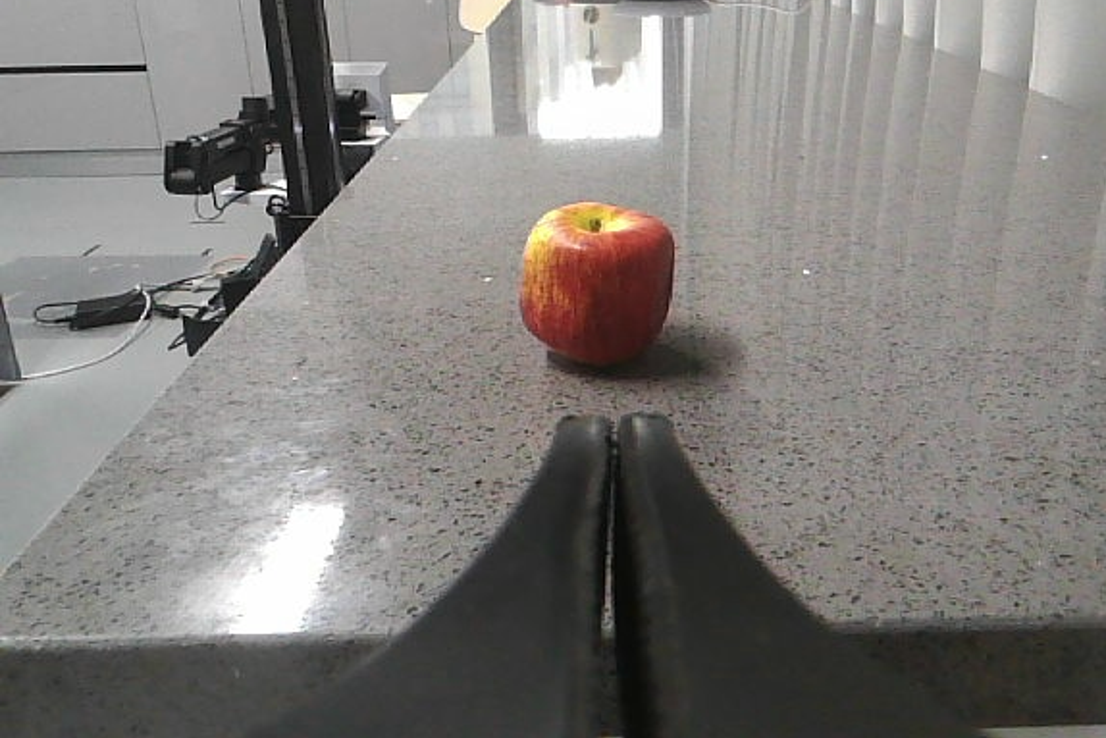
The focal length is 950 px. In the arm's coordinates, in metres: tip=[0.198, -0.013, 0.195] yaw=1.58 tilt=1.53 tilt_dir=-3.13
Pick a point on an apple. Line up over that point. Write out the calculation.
Apple: pixel (596, 284)
Spot straight below the gripper: below the picture
Offset right in the picture ~ -0.004 m
Offset up in the picture ~ 0.268 m
Picture right, in the arm's axes = (cos(yaw), sin(yaw)) = (cos(1.58), sin(1.58)) = (-0.009, 1.000)
Picture up, in the arm's axes = (-sin(yaw), cos(yaw)) = (-1.000, -0.009)
Move = offset right * picture right + offset up * picture up = -0.004 * (-0.009, 1.000) + 0.268 * (-1.000, -0.009) = (-0.268, -0.006) m
New position = tip + move = (0.198, -0.013) + (-0.268, -0.006) = (-0.070, -0.019) m
Length of the move = sqrt((-0.268)**2 + (-0.006)**2) = 0.268 m
Already lined up (within 0.02 m)? 0.268 >= 0.02, so no
